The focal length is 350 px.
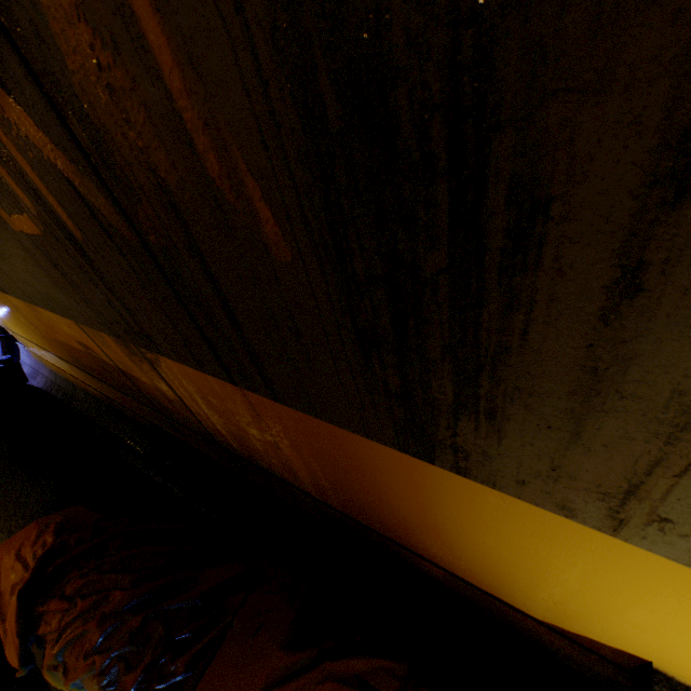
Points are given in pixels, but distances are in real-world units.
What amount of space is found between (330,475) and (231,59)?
156 cm

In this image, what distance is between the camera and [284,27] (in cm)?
45

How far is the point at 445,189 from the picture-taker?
0.48 metres

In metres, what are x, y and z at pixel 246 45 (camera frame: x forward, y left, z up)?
(0.49, 0.14, 0.43)

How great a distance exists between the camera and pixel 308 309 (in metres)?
0.84

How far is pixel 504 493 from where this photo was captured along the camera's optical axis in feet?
3.10

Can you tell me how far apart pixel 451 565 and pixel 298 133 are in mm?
1824

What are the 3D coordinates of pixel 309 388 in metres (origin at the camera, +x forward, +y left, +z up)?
(1.14, 0.12, -0.14)

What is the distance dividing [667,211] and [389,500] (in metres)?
1.36

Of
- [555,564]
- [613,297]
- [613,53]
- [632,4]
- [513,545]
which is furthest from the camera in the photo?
[513,545]

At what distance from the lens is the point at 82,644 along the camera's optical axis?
1401 millimetres

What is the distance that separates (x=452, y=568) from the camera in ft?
5.38

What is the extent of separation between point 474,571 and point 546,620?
33 cm

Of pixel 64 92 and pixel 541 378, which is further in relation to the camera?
pixel 64 92

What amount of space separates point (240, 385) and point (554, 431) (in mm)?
1169

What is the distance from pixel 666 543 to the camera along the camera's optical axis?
0.74 metres

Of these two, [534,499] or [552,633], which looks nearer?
[534,499]

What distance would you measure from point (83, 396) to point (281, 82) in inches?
220

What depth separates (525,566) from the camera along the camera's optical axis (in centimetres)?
119

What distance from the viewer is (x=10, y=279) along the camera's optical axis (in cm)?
251

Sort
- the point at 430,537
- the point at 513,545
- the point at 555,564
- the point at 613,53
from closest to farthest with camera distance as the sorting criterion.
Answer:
the point at 613,53
the point at 555,564
the point at 513,545
the point at 430,537

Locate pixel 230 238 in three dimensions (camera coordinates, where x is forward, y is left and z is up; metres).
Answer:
(0.81, 0.27, 0.25)

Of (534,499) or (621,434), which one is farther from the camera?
(534,499)
